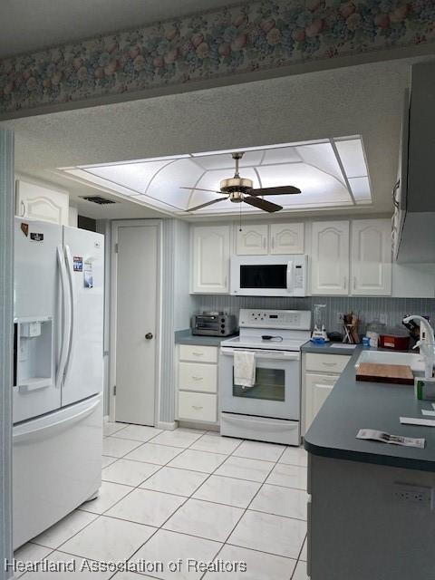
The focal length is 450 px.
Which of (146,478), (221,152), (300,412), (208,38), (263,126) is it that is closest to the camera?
(208,38)

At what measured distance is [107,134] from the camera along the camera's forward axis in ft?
7.09

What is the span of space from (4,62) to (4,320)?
1174 mm

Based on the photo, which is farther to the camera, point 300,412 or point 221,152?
point 300,412

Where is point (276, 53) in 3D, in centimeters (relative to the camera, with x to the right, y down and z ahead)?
(21, -83, 159)

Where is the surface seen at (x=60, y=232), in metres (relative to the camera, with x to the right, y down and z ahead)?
(-0.93, -0.34, 2.66)

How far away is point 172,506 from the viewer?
2.92 meters

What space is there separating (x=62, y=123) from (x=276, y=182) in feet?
6.79

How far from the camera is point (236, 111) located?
1882mm

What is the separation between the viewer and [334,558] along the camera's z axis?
1499mm

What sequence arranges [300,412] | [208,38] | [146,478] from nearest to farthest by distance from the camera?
[208,38] → [146,478] → [300,412]

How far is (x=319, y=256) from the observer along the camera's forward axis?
4367 millimetres

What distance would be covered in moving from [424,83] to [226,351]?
3.20 metres

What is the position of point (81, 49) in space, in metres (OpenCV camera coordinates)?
(-0.57, -1.01, 1.88)

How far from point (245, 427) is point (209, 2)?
351cm

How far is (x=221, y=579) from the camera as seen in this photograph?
2.19 meters

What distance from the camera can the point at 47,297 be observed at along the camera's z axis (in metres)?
2.55

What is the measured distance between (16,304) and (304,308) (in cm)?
307

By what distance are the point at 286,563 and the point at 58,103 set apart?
8.09 feet

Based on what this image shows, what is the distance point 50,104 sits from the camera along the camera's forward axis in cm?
193

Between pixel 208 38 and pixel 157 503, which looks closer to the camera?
pixel 208 38

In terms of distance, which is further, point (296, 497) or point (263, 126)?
point (296, 497)

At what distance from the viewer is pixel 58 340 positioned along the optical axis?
8.61ft
